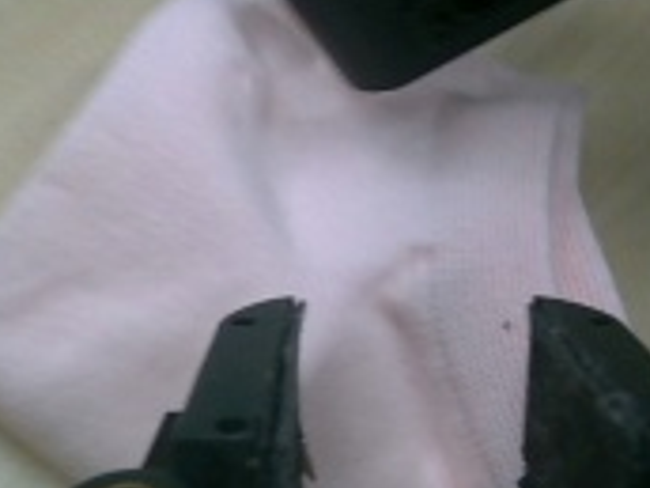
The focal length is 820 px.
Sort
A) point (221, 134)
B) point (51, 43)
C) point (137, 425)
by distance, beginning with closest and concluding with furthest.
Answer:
point (137, 425) < point (221, 134) < point (51, 43)

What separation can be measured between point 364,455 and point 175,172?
5.1cm

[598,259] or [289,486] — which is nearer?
[289,486]

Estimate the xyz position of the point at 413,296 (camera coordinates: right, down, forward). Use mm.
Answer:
(14, 8, 128)

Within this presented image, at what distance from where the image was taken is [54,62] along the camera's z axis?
0.160 metres

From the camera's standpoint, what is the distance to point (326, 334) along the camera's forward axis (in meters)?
0.113

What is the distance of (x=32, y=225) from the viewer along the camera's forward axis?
125 mm

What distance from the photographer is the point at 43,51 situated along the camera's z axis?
0.160m

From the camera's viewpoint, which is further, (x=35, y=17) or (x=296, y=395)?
(x=35, y=17)

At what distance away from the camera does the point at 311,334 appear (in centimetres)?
11.0

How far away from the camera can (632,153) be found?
0.618 ft

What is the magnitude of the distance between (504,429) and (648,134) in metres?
0.104

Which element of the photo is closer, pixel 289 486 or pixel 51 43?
pixel 289 486

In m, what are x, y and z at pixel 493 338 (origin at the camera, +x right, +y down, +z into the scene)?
(0.026, 0.015, 0.128)

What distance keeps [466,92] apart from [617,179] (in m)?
0.050

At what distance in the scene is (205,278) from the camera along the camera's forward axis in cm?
11.9

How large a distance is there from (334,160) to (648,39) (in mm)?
111

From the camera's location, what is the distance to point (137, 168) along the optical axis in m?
0.126

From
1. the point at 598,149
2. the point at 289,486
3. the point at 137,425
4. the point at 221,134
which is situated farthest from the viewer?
the point at 598,149

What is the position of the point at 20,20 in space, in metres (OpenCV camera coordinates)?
(-0.058, -0.042, 0.162)

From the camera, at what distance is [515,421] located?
120mm

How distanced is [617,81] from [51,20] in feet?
0.422
